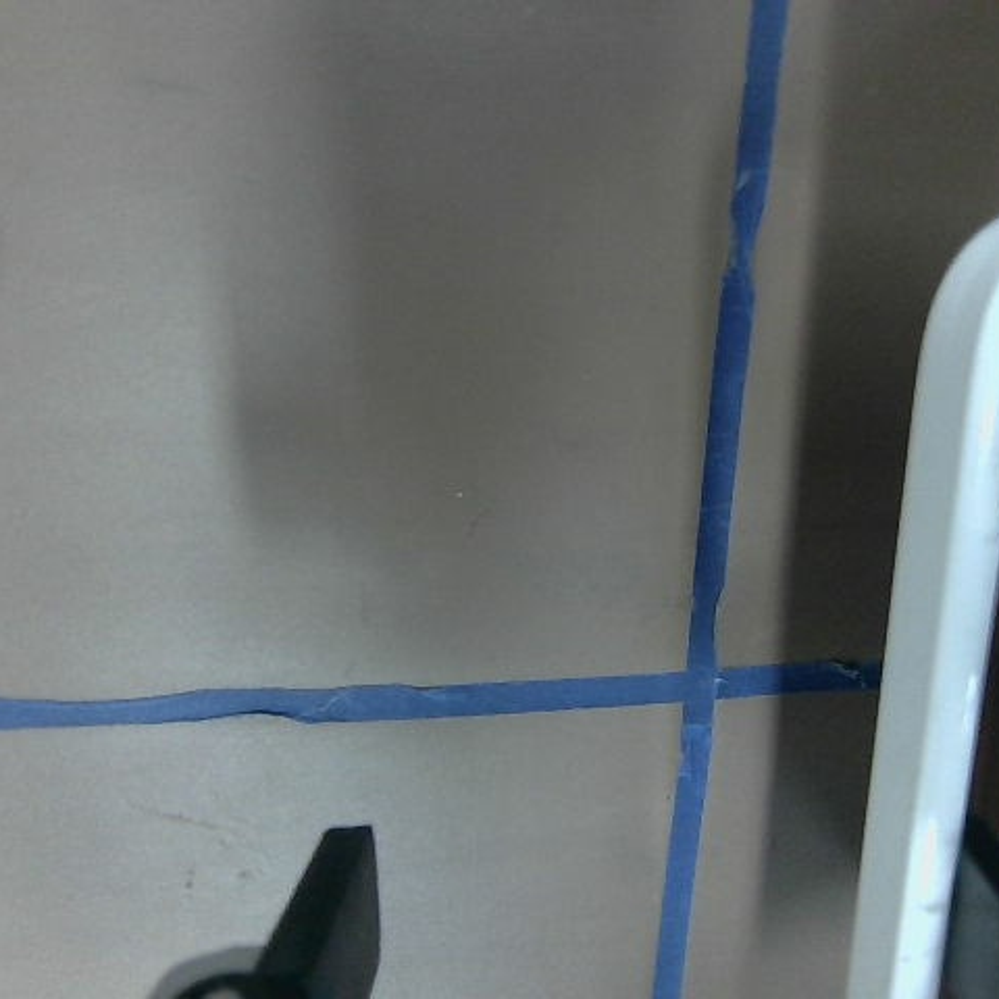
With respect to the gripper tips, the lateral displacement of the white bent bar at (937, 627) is 4.6cm to the right.
